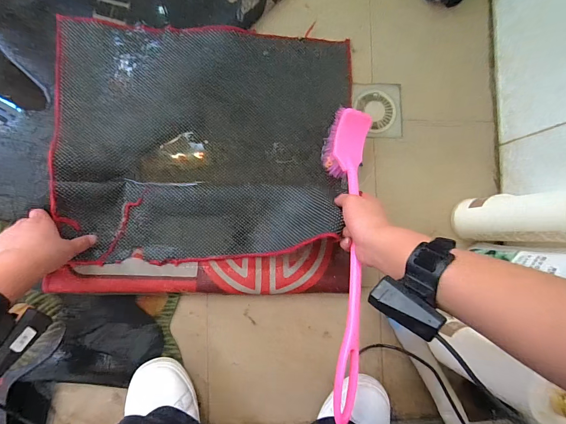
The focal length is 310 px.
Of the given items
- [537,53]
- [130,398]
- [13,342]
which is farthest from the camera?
[537,53]

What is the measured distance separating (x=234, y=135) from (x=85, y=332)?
15.70 inches

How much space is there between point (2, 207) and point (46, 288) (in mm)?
138

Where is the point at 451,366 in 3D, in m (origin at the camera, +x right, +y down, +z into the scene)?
(0.261, 0.241, 0.492)

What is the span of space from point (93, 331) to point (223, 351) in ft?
0.68

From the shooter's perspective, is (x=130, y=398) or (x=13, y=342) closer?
(x=13, y=342)

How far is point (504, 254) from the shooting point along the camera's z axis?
50.3 centimetres

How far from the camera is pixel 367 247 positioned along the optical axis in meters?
0.38

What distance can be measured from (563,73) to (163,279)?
0.69 meters

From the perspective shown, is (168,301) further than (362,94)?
No

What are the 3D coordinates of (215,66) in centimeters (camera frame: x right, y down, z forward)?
(-11.5, -24.5, 53.0)

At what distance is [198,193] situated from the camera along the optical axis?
512 mm

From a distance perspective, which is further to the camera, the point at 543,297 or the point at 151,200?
the point at 151,200

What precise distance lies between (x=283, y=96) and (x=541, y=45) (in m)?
0.42

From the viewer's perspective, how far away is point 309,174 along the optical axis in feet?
1.77

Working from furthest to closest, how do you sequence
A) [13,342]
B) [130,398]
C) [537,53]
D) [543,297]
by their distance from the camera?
[537,53] > [130,398] > [13,342] > [543,297]

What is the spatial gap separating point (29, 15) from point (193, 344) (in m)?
0.60

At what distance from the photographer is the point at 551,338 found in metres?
0.25

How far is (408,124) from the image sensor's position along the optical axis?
1.971 feet

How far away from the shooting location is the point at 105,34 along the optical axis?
50.5 centimetres

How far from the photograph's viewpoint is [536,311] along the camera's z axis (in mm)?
257

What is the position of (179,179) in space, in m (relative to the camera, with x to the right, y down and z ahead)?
(-0.172, -0.053, 0.511)

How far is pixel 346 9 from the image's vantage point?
23.42 inches
